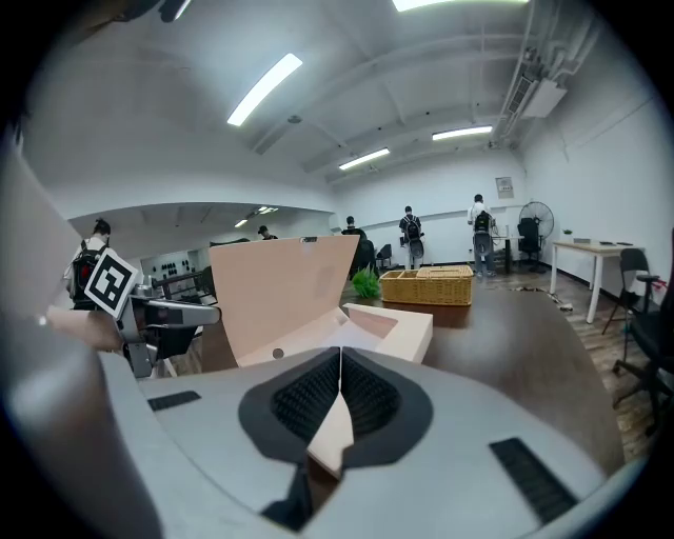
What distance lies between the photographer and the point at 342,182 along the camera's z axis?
16.258ft

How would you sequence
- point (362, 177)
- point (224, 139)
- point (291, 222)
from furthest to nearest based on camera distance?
point (291, 222) → point (362, 177) → point (224, 139)

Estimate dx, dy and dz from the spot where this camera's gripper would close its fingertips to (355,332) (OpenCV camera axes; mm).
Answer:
(45, 105, 286)

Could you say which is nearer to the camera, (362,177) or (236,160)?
(236,160)

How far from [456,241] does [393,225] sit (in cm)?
183.1

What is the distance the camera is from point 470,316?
1.181ft

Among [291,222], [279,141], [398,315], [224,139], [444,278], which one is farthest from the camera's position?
[291,222]

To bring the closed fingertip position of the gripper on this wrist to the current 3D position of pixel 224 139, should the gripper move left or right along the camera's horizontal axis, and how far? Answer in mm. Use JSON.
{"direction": "left", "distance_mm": 2313}

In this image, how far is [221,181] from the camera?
93.60 inches

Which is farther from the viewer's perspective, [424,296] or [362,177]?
[362,177]

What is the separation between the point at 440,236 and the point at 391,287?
14.150ft

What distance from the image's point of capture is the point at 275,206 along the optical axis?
3478 millimetres

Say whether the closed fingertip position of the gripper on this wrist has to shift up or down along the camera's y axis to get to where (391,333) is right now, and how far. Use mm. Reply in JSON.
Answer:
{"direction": "down", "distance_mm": 65}

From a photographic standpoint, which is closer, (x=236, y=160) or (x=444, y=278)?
(x=444, y=278)

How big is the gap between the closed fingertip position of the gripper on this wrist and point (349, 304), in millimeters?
358

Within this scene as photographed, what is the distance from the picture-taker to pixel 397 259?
4.692 meters

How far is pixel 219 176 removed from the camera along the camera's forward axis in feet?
7.648

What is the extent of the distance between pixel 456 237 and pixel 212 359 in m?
4.920

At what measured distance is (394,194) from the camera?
4212 mm

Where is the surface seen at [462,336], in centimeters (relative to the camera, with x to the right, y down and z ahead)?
(27.8, 15.0, 29.5)

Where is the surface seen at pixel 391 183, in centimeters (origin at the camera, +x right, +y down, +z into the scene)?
(146.7, -251.7, 416.6)

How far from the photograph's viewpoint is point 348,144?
3267 millimetres

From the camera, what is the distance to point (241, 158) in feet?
8.610

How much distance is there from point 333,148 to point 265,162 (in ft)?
5.564

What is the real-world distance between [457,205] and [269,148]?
4669mm

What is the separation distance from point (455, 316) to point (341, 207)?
5.376 meters

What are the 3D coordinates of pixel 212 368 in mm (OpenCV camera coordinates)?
(-317, 244, 293)
